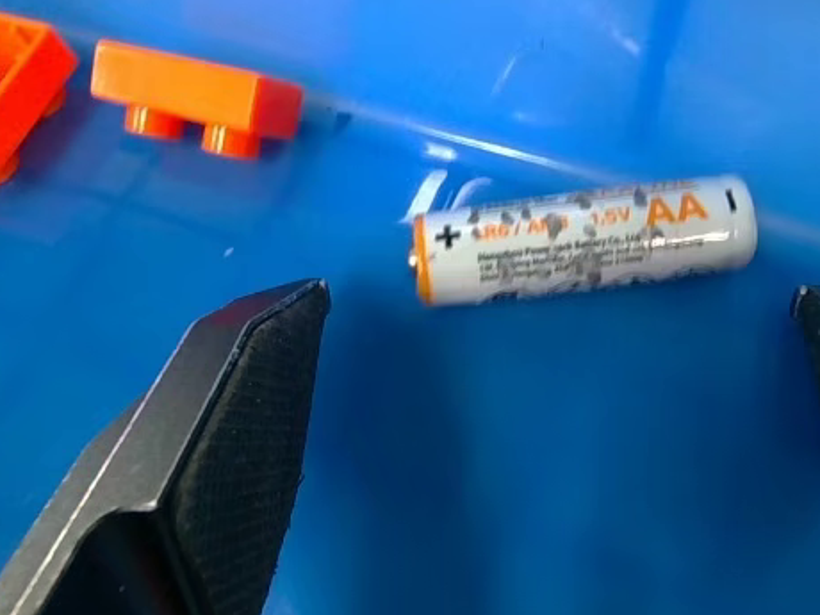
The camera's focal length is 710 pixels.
<question>what length is the batteries @ x=582, y=241
A. 5 centimetres B. 2 centimetres</question>
<answer>A</answer>
